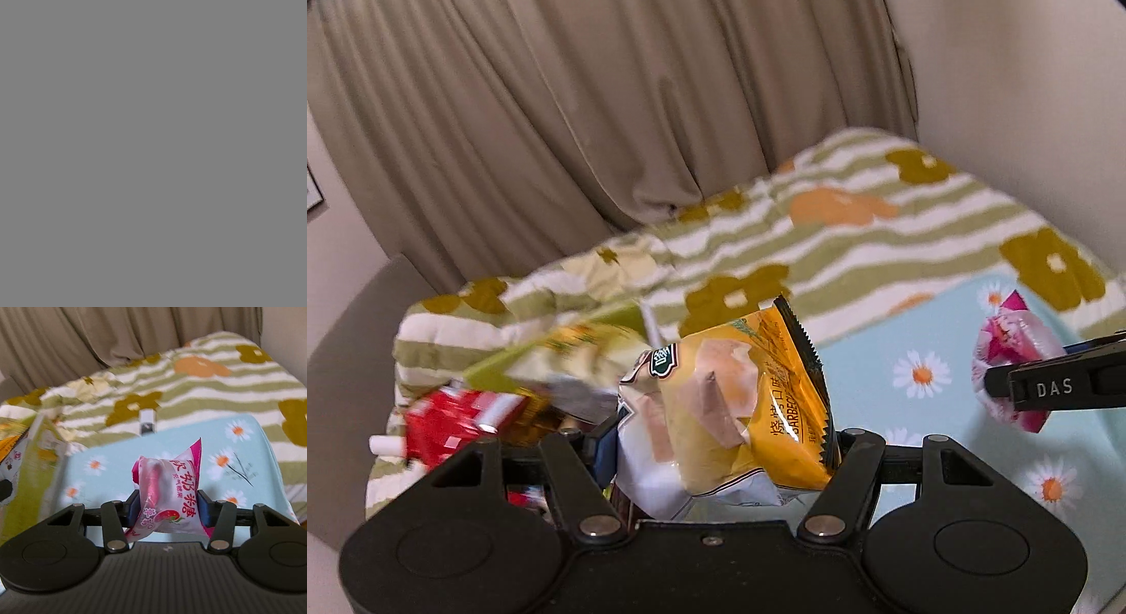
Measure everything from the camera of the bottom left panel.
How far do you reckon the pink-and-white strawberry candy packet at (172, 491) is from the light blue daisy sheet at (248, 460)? 7.7 in
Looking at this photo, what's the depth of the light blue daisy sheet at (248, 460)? 10.1 in
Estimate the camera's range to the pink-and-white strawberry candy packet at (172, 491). 4.7 in
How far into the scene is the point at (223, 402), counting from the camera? 22.4 in
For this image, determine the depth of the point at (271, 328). 28.4 in
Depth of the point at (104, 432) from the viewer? 27.1 in
